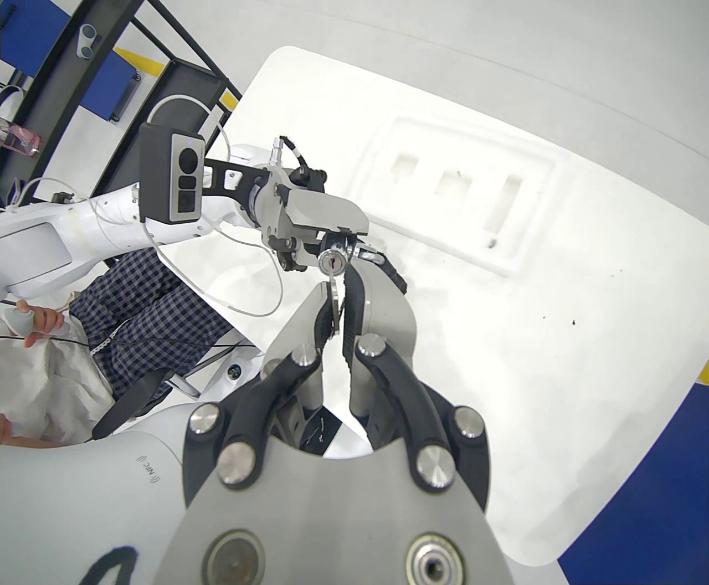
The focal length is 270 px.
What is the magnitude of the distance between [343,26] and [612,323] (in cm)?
168.1

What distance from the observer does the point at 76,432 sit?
59.3cm

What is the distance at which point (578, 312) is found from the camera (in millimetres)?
395

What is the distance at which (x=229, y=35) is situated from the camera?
1477mm

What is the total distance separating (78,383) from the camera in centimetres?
61.6

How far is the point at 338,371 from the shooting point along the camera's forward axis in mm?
488

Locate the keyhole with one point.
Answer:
(332, 264)

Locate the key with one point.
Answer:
[335,302]

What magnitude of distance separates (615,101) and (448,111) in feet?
3.40

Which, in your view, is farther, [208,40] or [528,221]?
[208,40]

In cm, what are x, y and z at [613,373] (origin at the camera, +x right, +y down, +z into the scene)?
(41.3, 14.6, 36.9)

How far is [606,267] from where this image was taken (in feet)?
1.28

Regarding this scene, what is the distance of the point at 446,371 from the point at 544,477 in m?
0.22

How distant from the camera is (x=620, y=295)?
38.0cm

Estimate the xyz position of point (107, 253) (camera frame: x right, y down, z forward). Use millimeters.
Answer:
(-318, -34, 339)

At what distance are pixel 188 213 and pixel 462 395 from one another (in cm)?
46.0

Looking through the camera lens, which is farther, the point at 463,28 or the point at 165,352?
the point at 463,28

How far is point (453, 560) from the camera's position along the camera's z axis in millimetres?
43

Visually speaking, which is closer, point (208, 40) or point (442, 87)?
point (442, 87)
